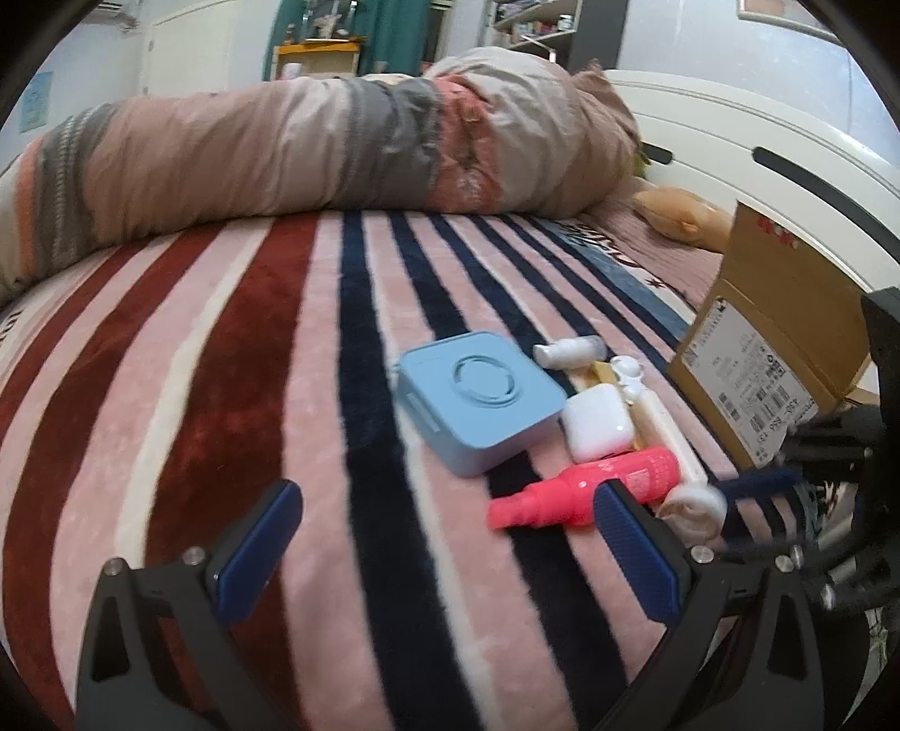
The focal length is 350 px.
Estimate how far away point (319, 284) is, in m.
0.30
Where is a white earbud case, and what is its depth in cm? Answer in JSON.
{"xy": [597, 431], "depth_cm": 19.2}
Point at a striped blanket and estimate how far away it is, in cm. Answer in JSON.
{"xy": [237, 394], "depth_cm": 18.6}
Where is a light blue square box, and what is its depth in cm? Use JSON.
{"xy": [478, 400], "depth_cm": 18.3}
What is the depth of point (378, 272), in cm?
34.0
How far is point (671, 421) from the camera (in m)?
0.20
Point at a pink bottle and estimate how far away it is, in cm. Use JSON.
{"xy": [585, 490], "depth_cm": 15.2}
